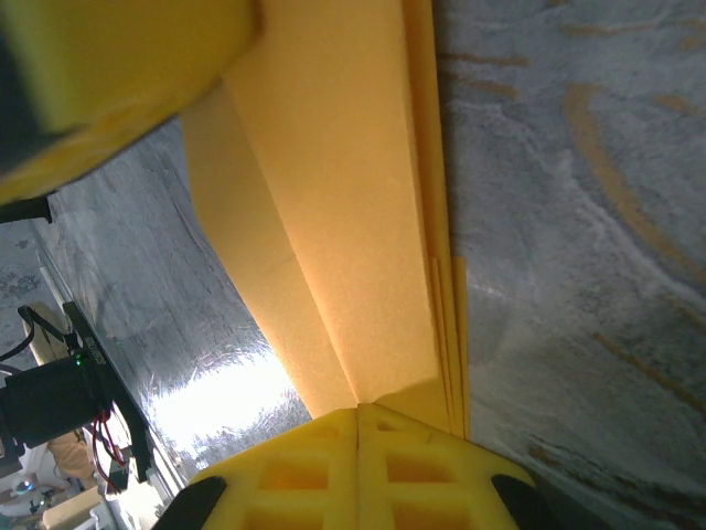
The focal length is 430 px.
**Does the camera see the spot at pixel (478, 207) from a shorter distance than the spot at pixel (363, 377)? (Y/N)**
Y

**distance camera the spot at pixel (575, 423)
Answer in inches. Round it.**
About 2 inches from the camera.

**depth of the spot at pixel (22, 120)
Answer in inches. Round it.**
I'd say 2 inches.

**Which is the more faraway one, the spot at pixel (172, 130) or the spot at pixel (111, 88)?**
The spot at pixel (172, 130) is deeper.

